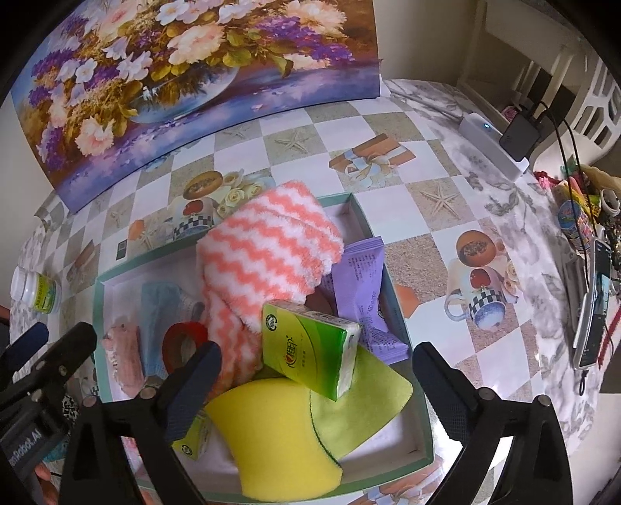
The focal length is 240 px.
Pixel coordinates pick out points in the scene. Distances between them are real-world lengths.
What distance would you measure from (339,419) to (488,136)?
1.246ft

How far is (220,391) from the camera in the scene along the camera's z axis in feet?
0.504

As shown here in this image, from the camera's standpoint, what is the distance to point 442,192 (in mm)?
225

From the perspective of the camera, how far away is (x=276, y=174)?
0.241 meters

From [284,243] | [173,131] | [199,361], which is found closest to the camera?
[199,361]

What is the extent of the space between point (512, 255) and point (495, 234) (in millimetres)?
32

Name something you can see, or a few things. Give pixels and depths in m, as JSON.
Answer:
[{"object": "yellow sponge", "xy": [271, 427], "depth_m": 0.126}, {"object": "blue cloth", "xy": [159, 310], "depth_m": 0.175}]

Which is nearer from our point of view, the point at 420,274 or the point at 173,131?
the point at 420,274

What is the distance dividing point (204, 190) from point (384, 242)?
0.671ft

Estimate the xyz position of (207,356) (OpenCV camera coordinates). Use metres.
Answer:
(-0.047, 0.037, 0.093)

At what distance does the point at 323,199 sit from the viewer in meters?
0.193

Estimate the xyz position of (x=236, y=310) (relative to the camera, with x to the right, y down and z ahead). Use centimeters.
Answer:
(-4.9, 2.3, 14.2)

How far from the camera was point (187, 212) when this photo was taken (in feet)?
0.772

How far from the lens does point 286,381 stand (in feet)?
0.467

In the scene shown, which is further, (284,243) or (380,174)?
(380,174)

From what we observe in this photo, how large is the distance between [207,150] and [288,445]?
1.105 ft

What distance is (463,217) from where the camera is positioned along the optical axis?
0.214 metres

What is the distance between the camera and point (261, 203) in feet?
0.545
